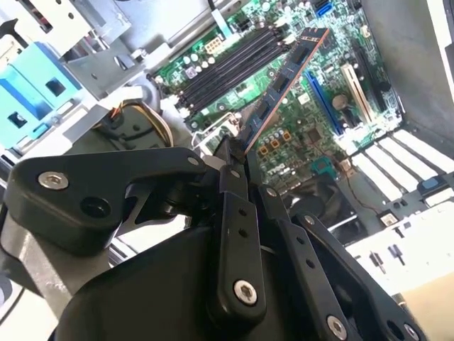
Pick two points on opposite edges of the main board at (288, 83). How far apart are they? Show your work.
True span ≈ 23.9 cm
Edges: (235, 13), (344, 158)
Span in the image = √((344 − 235)² + (158 − 13)²) = 181 px
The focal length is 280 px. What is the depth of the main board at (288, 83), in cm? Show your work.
Distance = focal length × true span ÷ span in the image = 280 × 23.9 ÷ 181 = 37.0 cm
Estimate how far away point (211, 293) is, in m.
0.063
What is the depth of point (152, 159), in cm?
9.7
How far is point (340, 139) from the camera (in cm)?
39.3
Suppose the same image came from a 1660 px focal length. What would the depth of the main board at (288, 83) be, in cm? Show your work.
Distance = focal length × true span ÷ span in the image = 1660 × 23.9 ÷ 181 = 219.2 cm
